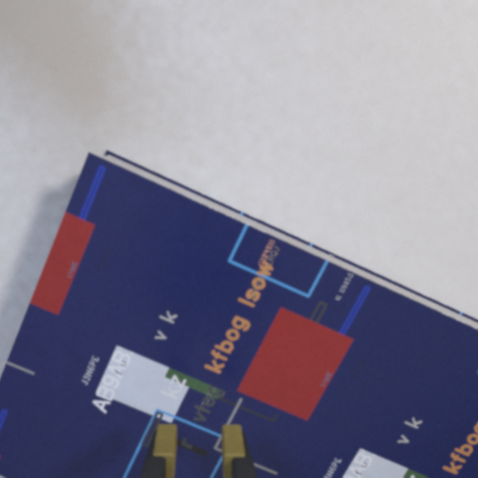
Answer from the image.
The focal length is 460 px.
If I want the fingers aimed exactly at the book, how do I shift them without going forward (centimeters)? right: 1.8, up: 1.9
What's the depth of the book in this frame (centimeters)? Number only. 17.9
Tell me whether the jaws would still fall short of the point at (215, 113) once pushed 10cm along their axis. no
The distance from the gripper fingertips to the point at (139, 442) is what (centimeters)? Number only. 4.0
